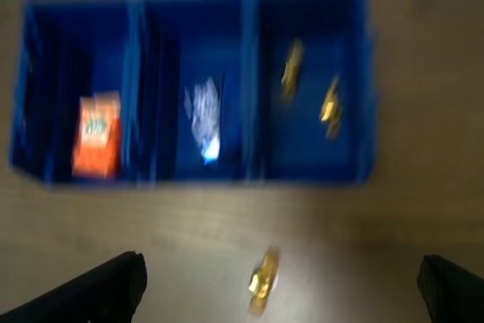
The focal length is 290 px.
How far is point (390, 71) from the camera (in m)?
0.320
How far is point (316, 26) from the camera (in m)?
0.290
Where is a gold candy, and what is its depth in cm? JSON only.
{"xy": [289, 80], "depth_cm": 31.3}
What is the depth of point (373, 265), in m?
0.290
